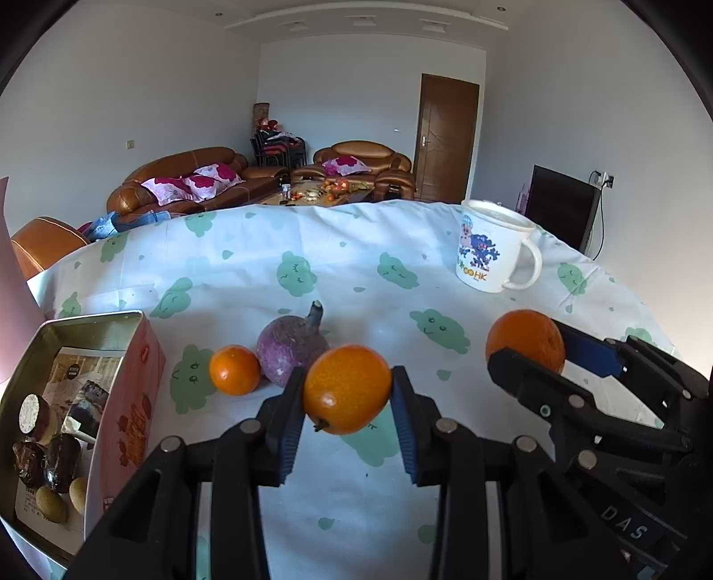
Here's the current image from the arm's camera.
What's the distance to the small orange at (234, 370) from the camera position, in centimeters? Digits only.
16.0
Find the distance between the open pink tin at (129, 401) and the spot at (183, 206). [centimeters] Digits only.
210.8
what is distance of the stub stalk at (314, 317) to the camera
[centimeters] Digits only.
17.3
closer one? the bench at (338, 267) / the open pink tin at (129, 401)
open pink tin
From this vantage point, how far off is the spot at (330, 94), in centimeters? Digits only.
319.4
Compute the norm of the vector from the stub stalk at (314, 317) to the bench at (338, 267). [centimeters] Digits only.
16.3
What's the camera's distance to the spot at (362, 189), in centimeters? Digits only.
218.0
